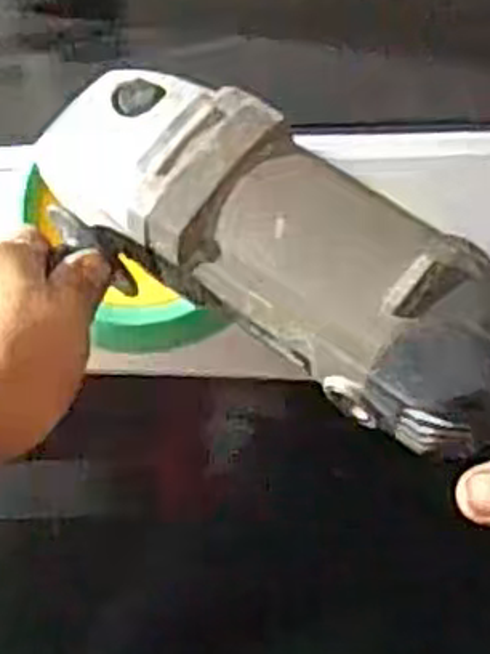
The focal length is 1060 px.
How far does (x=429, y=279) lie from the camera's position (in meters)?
0.421

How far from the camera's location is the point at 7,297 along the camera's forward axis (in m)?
0.416

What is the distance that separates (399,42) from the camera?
0.743 meters

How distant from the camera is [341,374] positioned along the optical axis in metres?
0.446

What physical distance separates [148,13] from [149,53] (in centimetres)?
2.9

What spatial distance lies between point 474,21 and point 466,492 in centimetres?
43.5

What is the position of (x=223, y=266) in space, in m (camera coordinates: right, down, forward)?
(-0.009, -0.026, 0.453)

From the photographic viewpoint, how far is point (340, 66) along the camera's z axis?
29.25 inches

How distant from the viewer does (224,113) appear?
1.516 ft

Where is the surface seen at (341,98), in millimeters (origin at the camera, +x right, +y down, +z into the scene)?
(69, -162, 748)

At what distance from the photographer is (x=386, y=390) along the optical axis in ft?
1.410

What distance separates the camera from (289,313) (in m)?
0.447

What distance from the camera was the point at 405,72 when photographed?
746mm

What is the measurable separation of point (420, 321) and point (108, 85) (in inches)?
7.78

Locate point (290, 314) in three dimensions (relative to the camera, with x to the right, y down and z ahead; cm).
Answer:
(1.9, -0.5, 44.7)
